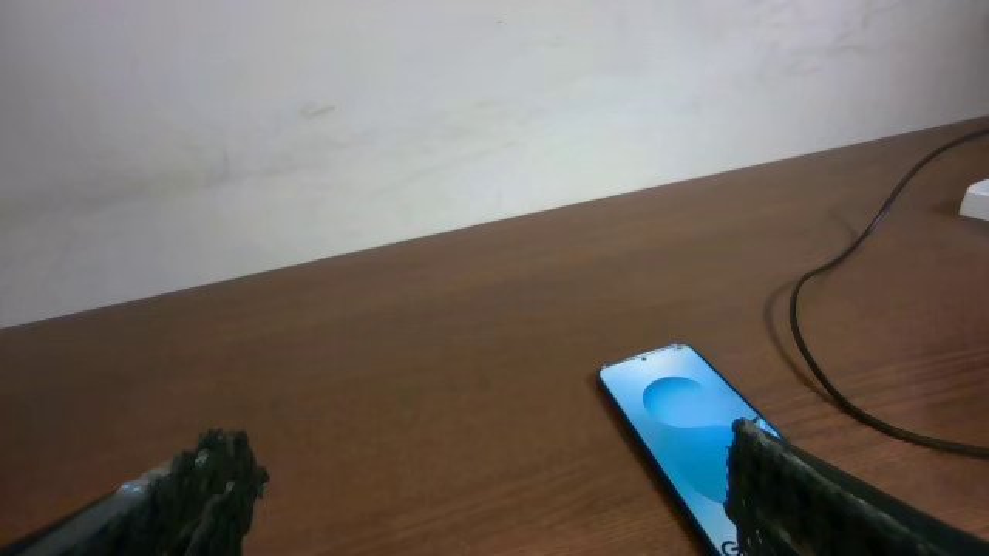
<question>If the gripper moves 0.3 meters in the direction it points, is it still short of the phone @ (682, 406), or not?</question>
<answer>Nope</answer>
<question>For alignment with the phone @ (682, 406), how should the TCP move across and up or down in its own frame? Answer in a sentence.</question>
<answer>It's 0.120 meters to the right and 0.142 meters down.</answer>
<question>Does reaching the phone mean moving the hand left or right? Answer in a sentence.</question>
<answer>The phone is positioned to the gripper's right.</answer>
